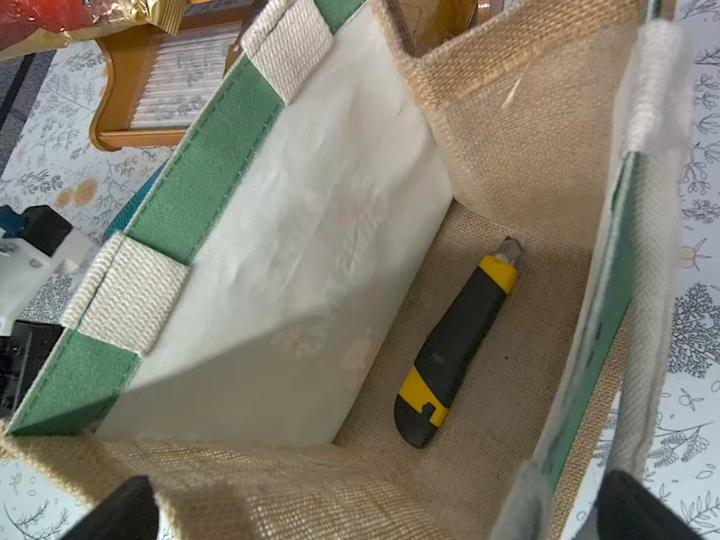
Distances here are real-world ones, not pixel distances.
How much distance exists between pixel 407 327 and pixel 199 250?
0.205 meters

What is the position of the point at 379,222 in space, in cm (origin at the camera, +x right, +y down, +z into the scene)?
(1.4, -3.1, 30.4)

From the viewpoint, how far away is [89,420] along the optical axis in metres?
0.186

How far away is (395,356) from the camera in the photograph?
0.367 m

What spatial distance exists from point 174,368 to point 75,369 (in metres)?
0.041

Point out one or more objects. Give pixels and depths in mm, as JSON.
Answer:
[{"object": "burlap pouch", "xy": [522, 115], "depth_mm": 196}, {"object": "white handle", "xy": [647, 115], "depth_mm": 114}, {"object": "yellow-black knife", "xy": [460, 352], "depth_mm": 340}]

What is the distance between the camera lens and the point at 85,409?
0.184 metres

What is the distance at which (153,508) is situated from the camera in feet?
0.330

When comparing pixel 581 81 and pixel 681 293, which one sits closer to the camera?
pixel 581 81

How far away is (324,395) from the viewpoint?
1.064ft

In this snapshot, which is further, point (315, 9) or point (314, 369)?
point (314, 369)

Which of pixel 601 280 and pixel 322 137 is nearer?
pixel 601 280

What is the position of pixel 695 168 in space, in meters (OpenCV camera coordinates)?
(0.251, -0.071, 0.325)

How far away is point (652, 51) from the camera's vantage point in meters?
0.117

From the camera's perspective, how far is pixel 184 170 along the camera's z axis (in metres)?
0.193

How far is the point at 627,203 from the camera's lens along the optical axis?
4.56 inches

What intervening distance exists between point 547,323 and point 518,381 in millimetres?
45

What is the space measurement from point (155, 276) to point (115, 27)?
290 millimetres
